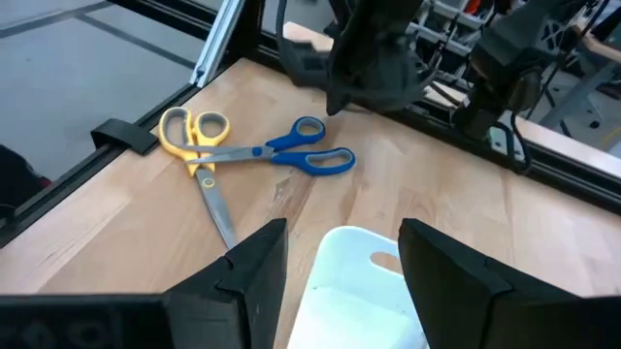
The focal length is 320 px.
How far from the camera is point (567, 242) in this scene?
38.3 centimetres

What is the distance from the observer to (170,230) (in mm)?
263

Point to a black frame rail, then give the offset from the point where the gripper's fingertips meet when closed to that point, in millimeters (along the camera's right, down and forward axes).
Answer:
(232, 46), offset (-127, -209, 346)

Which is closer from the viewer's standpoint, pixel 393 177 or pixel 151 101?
pixel 393 177

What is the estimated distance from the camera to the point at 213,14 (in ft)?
1.599

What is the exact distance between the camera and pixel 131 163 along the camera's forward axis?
0.297m

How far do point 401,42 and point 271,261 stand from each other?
28.8cm

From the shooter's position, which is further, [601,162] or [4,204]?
[601,162]

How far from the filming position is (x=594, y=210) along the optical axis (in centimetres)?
44.2

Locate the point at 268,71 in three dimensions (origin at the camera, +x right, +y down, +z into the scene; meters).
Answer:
(-0.066, -0.156, 0.466)

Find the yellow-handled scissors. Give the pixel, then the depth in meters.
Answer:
(196, 137), 0.336 meters

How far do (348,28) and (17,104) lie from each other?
1639 mm

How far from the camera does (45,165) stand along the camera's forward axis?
1.169 meters

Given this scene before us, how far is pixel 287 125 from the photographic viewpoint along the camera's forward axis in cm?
39.4

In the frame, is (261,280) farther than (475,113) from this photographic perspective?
No

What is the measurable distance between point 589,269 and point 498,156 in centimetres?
17.2

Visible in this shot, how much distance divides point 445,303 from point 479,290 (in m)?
0.015

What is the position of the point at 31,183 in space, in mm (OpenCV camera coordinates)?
(-238, 6, 263)

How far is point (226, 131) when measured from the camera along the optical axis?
34.7 cm
